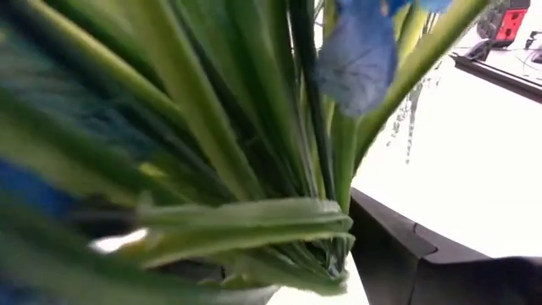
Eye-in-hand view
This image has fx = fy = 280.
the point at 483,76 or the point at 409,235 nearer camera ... point at 409,235
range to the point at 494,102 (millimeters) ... 419
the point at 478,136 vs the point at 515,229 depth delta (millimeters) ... 103
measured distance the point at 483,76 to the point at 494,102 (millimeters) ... 84
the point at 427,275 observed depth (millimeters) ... 56
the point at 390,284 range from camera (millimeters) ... 70
